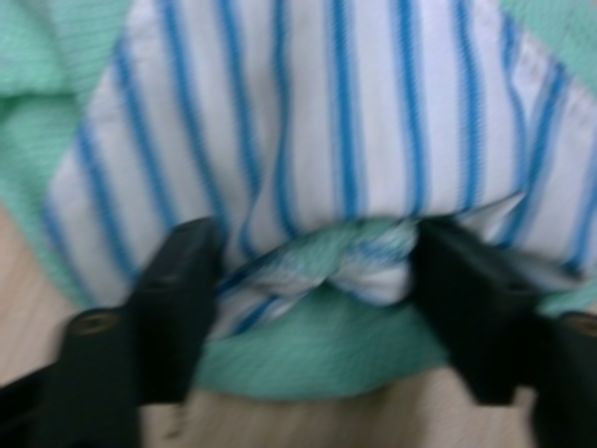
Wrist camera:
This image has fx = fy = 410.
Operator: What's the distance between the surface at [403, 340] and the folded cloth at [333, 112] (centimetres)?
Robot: around 5.3 centimetres
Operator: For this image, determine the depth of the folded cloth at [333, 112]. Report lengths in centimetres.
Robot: around 7.8 centimetres
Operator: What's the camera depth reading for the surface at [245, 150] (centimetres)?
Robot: around 9.1 centimetres
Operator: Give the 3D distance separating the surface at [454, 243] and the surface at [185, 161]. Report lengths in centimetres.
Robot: around 6.1 centimetres
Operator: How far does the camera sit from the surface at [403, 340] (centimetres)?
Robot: around 9.3 centimetres
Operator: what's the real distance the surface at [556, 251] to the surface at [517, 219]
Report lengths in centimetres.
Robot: around 1.1 centimetres
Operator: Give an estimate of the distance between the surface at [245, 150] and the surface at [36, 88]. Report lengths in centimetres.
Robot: around 5.5 centimetres
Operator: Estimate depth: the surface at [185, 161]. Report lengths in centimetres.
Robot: around 9.3 centimetres
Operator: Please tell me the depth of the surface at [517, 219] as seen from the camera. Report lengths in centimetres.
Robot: around 9.0 centimetres
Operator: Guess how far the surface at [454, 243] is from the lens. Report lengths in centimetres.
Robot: around 7.9 centimetres
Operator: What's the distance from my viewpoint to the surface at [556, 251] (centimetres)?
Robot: around 9.1 centimetres
